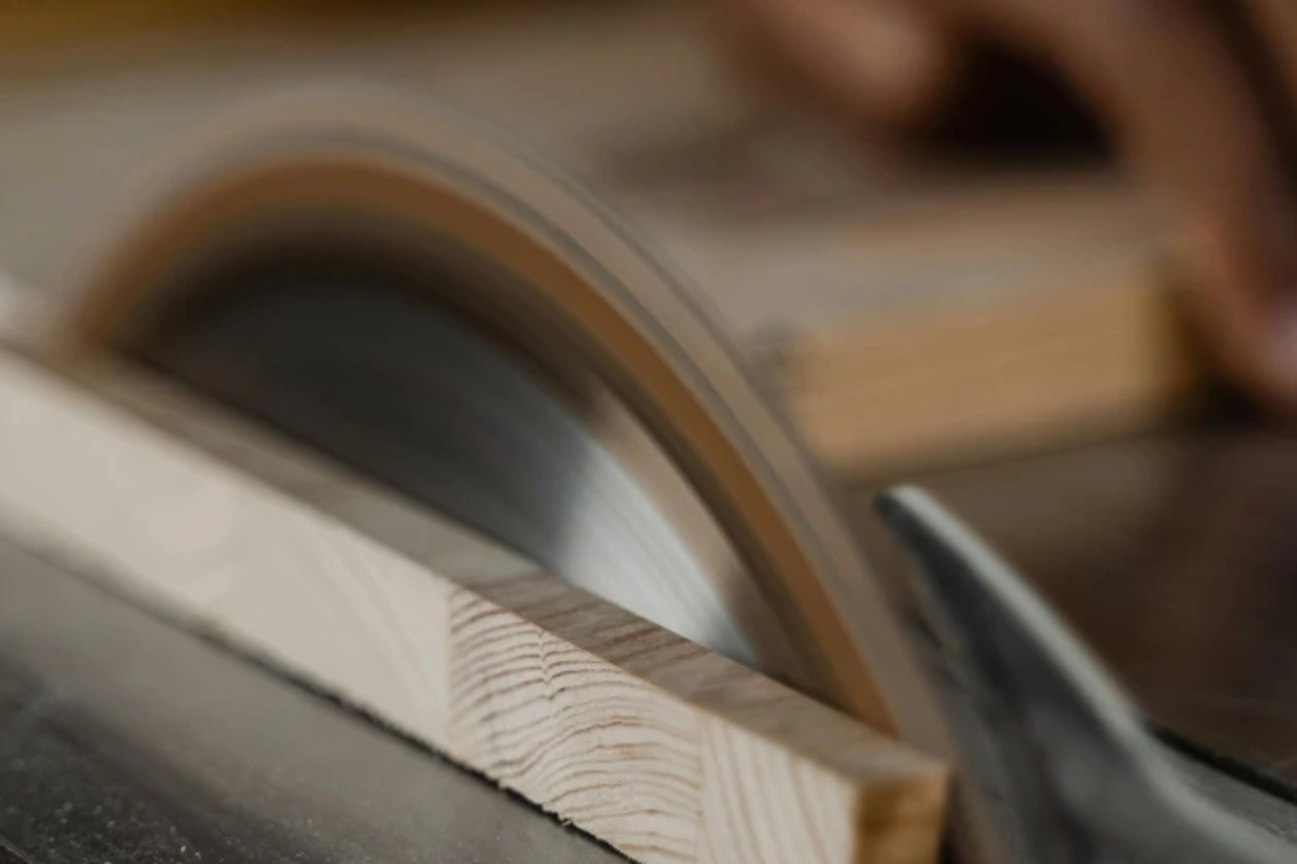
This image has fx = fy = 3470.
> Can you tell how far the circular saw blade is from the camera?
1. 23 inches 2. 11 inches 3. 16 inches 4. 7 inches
1
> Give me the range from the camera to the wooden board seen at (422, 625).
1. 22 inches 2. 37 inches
1
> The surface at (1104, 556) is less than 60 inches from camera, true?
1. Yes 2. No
1
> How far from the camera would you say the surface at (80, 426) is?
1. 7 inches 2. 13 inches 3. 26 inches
3
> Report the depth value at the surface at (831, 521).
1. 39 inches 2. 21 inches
2
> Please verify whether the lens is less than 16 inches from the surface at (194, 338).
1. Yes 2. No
2
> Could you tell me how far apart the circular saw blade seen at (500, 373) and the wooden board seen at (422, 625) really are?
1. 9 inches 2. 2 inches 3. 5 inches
2
